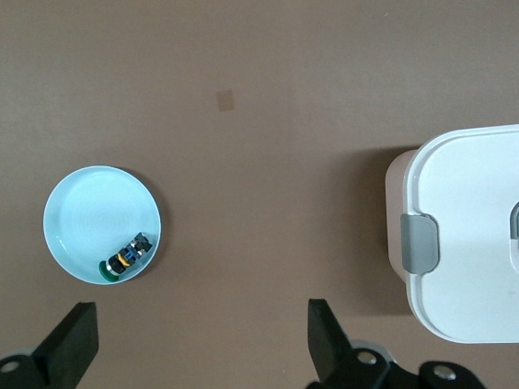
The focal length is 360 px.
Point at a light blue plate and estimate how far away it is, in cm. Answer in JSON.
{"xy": [82, 214], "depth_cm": 55.9}
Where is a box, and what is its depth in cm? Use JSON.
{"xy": [472, 234], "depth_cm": 38.2}
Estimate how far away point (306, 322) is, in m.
0.550
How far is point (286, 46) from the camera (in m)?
0.525
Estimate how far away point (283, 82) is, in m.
0.529
